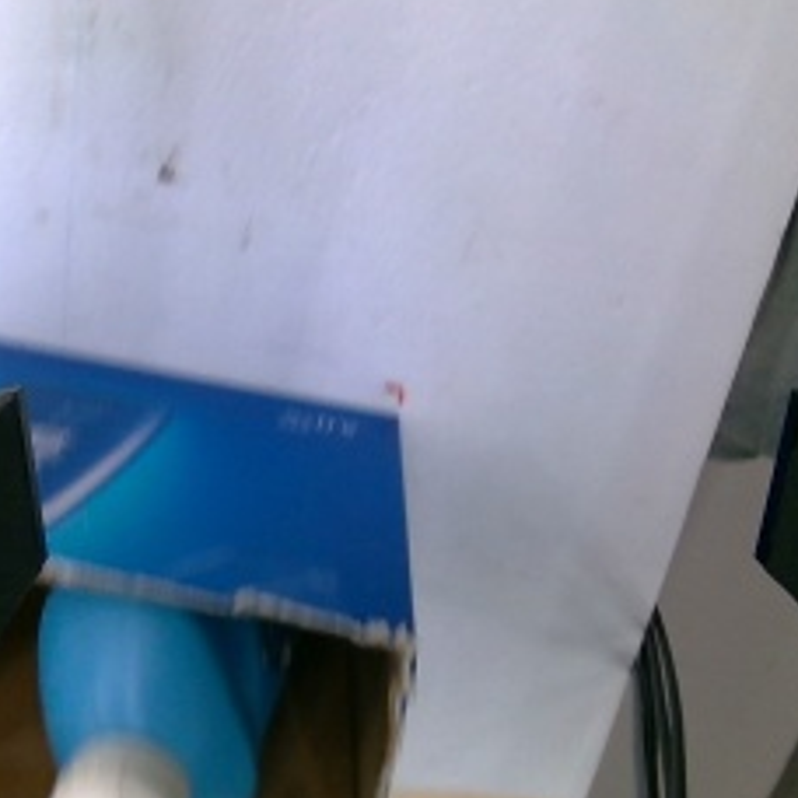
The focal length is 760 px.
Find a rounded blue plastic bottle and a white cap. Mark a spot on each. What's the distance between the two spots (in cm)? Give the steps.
Rounded blue plastic bottle: at (159, 677), depth ≈ 19.4 cm
White cap: at (124, 782), depth ≈ 17.8 cm
Difference across the image ≈ 2.0 cm
Depth difference = 19.4 - 17.8 = 1.6 cm
Straight-line distance = sqrt(difference across the image^2 + depth difference^2) = sqrt(2.0^2 + 1.6^2) = 2.6 cm
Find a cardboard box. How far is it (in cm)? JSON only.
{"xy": [222, 491], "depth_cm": 24.7}
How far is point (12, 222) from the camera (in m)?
0.326
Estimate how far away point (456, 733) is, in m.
0.404
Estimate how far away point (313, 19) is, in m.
0.296
